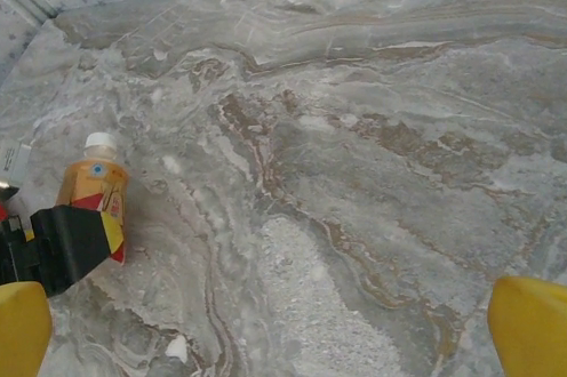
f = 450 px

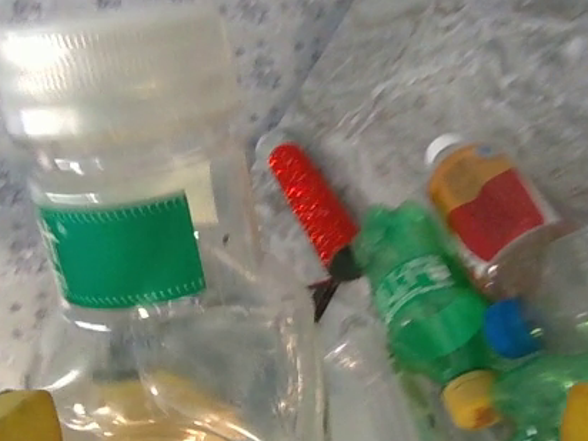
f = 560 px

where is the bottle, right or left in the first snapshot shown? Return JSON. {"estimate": "left"}
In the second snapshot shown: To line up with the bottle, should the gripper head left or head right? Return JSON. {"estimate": "right"}
